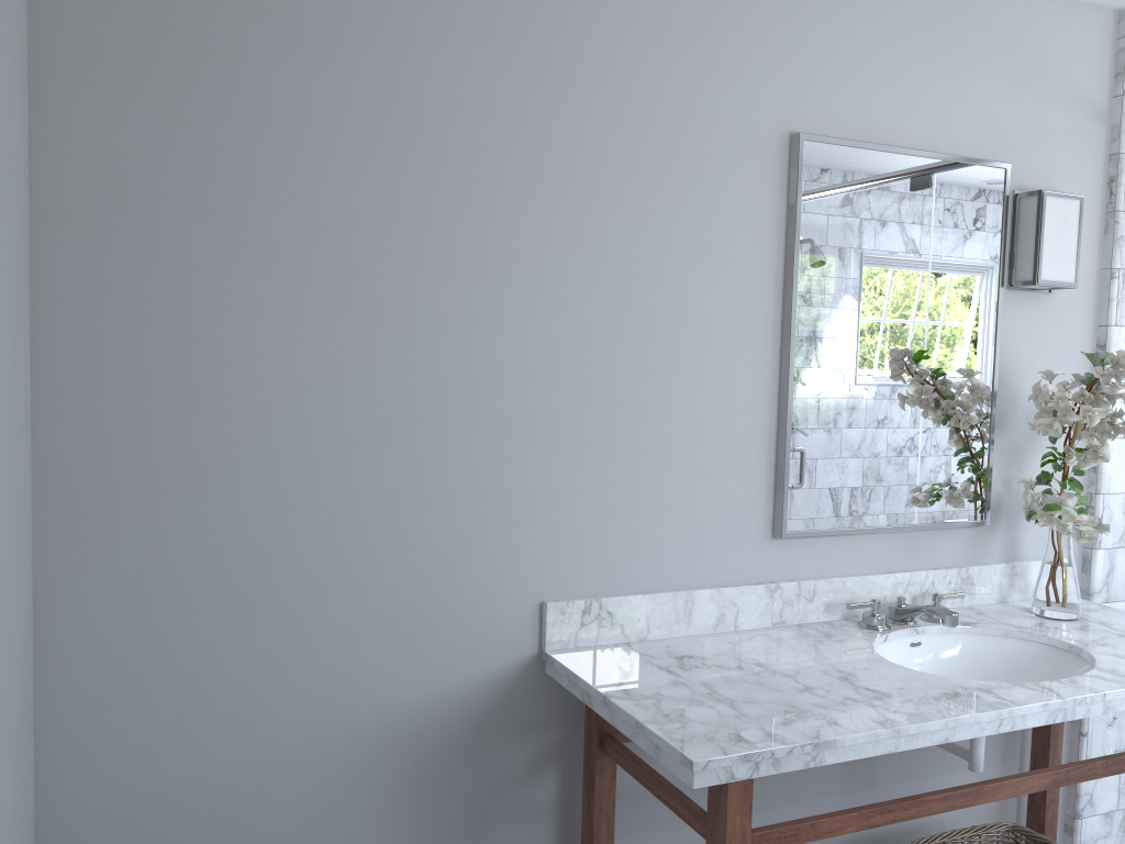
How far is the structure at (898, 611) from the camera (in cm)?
247.6
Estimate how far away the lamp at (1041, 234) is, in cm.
264.7
